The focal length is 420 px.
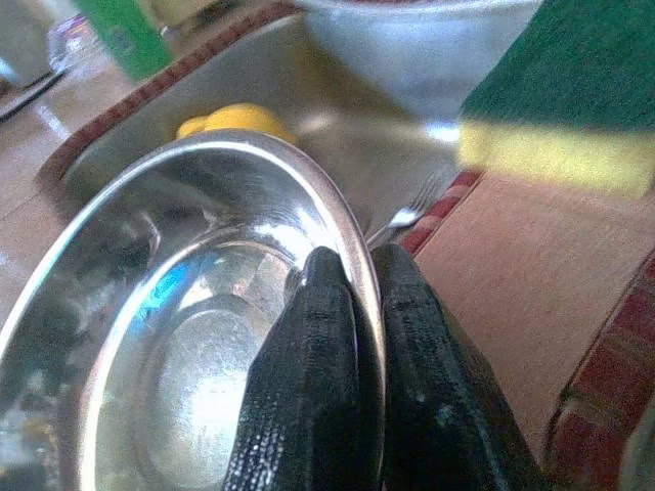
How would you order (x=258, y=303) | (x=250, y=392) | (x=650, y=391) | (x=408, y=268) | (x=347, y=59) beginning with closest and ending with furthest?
(x=250, y=392) < (x=408, y=268) < (x=650, y=391) < (x=258, y=303) < (x=347, y=59)

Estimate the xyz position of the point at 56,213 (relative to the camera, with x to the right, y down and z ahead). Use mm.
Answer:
(-198, -19, 304)

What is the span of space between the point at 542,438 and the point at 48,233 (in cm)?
30.6

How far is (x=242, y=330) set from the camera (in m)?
0.14

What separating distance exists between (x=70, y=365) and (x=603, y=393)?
0.18 metres

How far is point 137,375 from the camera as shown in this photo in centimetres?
16.1

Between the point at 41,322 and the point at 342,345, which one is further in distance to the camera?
the point at 41,322

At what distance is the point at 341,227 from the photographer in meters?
0.09

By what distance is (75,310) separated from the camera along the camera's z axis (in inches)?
6.35

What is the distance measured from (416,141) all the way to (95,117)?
332 mm

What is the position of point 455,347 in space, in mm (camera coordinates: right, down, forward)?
(20, 17, 64)

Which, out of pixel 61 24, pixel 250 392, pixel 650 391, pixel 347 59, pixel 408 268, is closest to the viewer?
pixel 250 392

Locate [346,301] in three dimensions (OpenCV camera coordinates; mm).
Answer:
(3, 11, 72)

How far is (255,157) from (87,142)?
383 millimetres

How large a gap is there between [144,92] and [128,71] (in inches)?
1.88

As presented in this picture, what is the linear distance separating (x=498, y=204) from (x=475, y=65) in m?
0.22

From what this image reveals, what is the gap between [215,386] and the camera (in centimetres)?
14.2

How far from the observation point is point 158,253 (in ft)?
0.55

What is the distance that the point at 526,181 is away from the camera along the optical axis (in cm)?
15.0

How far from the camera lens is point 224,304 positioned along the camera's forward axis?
154mm

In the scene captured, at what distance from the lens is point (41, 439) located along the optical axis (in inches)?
5.83

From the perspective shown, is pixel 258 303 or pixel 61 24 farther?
pixel 61 24

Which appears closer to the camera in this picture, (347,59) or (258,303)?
(258,303)
